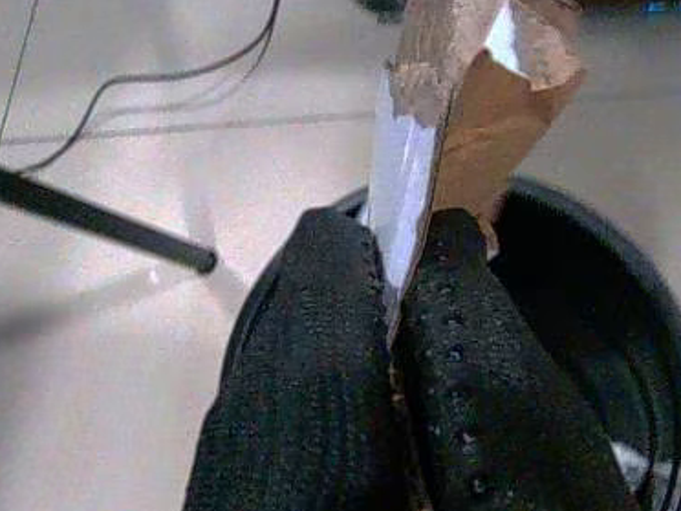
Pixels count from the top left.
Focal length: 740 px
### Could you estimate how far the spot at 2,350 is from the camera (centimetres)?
88.1 centimetres

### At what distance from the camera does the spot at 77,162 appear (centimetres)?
90.0 centimetres

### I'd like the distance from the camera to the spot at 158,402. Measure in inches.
30.9 inches

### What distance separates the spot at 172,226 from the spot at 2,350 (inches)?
10.4 inches

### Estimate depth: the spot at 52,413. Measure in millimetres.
836 millimetres

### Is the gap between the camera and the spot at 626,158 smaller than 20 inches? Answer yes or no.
no

